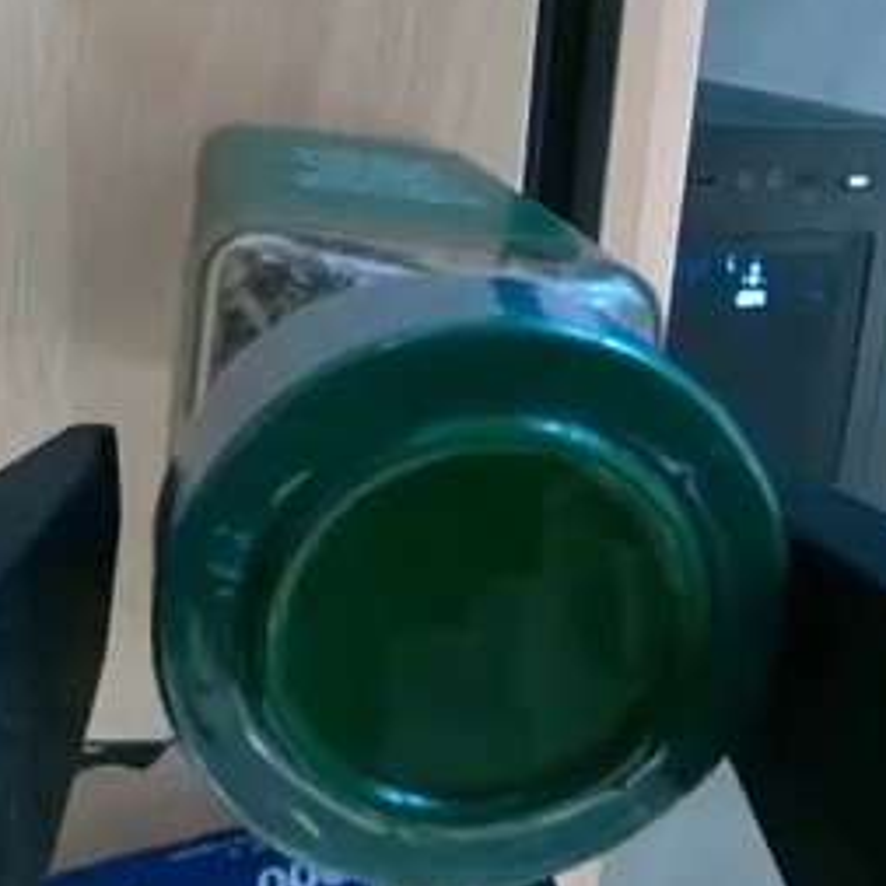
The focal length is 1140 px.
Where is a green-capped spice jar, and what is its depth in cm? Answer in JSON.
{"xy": [474, 562], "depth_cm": 7.5}
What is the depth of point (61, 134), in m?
0.17
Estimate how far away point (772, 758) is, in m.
0.08
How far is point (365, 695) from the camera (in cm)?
7.7
